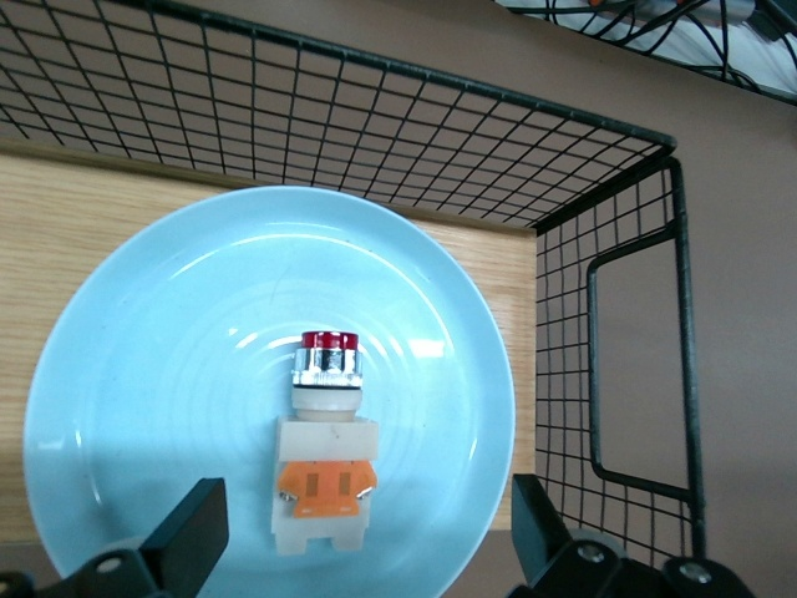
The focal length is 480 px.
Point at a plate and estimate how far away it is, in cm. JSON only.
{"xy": [137, 374], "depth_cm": 19.0}
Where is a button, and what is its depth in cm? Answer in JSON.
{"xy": [326, 449], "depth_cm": 19.4}
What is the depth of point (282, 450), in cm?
18.8
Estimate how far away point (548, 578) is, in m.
0.092
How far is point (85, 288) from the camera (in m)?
0.176
